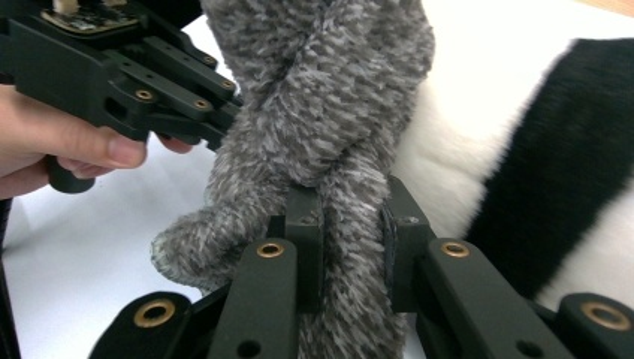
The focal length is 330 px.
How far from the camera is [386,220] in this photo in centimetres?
7.9

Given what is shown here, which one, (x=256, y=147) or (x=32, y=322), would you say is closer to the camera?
(x=256, y=147)

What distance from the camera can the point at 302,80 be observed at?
0.258 feet

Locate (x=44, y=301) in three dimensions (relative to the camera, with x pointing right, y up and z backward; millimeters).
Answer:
(-206, -93, -244)

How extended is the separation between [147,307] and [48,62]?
12.1 cm

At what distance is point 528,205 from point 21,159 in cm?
22.0

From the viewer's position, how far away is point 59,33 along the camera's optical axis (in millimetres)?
126

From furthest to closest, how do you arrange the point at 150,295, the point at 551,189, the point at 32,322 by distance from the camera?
the point at 32,322
the point at 551,189
the point at 150,295

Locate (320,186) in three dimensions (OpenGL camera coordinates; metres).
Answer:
(0.001, -0.002, -0.088)

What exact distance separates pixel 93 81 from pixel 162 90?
25 mm

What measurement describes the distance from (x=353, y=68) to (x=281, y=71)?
19 mm

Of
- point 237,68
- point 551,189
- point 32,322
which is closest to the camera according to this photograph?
point 237,68

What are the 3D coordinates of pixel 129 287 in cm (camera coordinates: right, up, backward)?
(-13.6, -7.9, -23.5)

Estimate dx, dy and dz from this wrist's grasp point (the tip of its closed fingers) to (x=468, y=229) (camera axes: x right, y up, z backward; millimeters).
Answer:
(50, -13, -14)

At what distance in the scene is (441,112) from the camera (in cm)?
12.4

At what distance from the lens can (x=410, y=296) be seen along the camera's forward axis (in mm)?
76

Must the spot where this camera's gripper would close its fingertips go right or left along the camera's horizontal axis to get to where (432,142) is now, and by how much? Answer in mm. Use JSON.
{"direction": "right", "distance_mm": 36}

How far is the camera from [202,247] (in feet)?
0.284

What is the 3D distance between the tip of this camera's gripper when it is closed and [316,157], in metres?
0.033

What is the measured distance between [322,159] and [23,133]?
0.142m

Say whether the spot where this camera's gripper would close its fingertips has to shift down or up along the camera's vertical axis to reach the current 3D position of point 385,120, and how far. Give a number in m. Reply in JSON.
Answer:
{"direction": "up", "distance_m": 0.022}

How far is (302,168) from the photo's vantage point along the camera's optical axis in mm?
85

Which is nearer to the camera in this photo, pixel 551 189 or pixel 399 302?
pixel 399 302

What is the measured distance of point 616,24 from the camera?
9.93 inches

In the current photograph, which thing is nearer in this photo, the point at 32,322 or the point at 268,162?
the point at 268,162

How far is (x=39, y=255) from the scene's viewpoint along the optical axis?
0.268 metres

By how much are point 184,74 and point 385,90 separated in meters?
0.117
